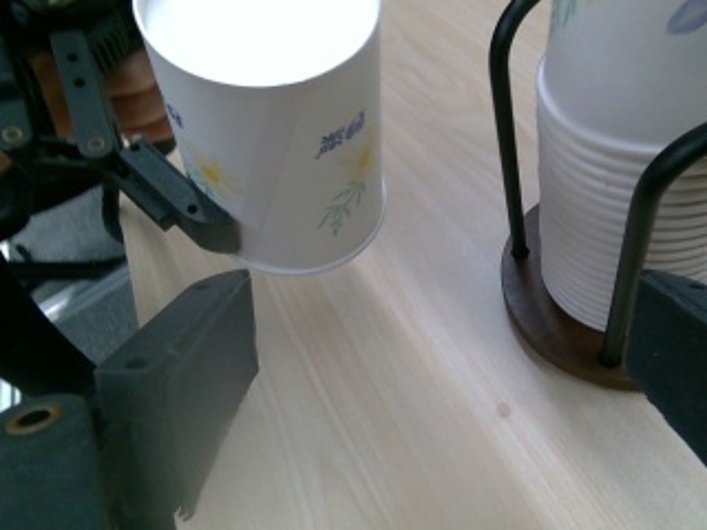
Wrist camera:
**Compare the depth of the point at (621, 380) and the point at (314, 314). Which is farther?**
The point at (314, 314) is further away.

**Does the point at (663, 376) sit beyond the 1 inch mark from the camera? Return a boolean.**
true

**Guess how far the point at (268, 391) is from the lens. (Unit: inches)**
Roughly 10 inches from the viewpoint.

